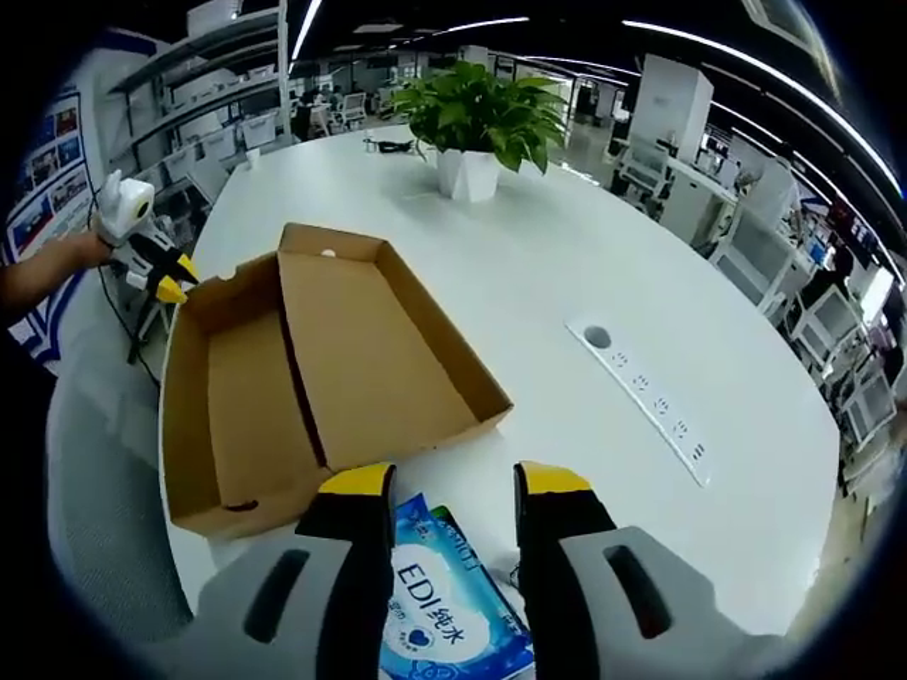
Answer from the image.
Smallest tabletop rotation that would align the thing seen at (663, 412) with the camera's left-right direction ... 60°
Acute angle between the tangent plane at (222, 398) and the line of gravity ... 89°
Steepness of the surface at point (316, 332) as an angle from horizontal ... 32°
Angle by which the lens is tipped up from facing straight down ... 40°
